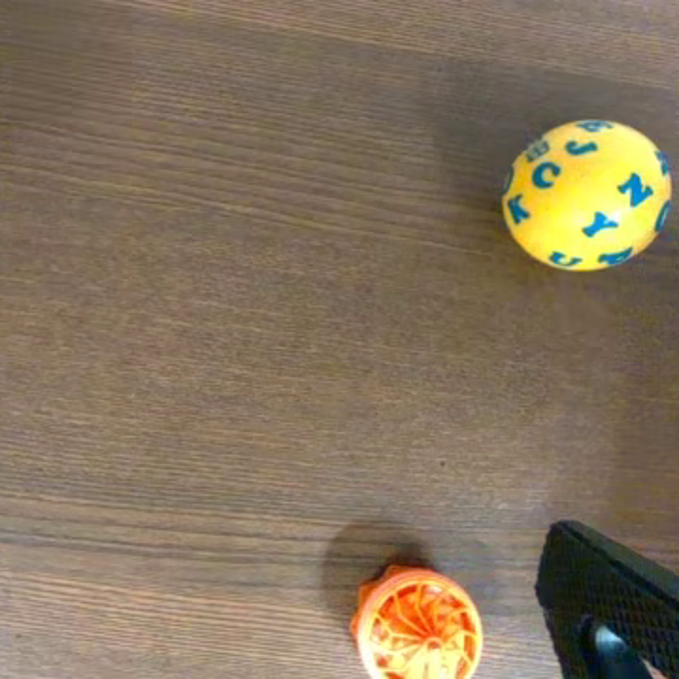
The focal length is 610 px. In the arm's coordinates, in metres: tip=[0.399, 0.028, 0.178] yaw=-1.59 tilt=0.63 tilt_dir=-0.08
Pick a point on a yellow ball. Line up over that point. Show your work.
Yellow ball: pixel (585, 200)
Going straight down, the gripper lands at: (233, 485)
Gap right in the image: about 0.140 m
Gap up in the image: about 0.117 m
Image right, in the arm's axes = (cos(yaw), sin(yaw)) = (cos(-1.59), sin(-1.59)) = (-0.019, -1.000)
Image up, in the arm's axes = (-sin(yaw), cos(yaw)) = (1.000, -0.019)
Move = gap right * image right + gap up * image up = 0.140 * (-0.019, -1.000) + 0.117 * (1.000, -0.019) = (0.114, -0.142) m
Goal = tip + move = (0.399, 0.028) + (0.114, -0.142) = (0.513, -0.114) m
Length of the move = sqrt(0.114^2 + (-0.142)^2) = 0.182 m
Lined up already (within 0.02 m)? 0.182 >= 0.02, so no
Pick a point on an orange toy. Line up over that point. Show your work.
Orange toy: pixel (417, 629)
Going straight down, the gripper lands at: (233, 485)
Gap right in the image: about 0.075 m
Gap up in the image: about -0.056 m
Image right, in the arm's axes = (cos(yaw), sin(yaw)) = (cos(-1.59), sin(-1.59)) = (-0.019, -1.000)
Image up, in the arm's axes = (-sin(yaw), cos(yaw)) = (1.000, -0.019)
Move = gap right * image right + gap up * image up = 0.075 * (-0.019, -1.000) + (-0.056) * (1.000, -0.019) = (-0.057, -0.074) m
Goal = tip + move = (0.399, 0.028) + (-0.057, -0.074) = (0.342, -0.046) m
Length of the move = sqrt((-0.057)^2 + (-0.074)^2) = 0.093 m
Lined up already (within 0.02 m)? 0.093 >= 0.02, so no
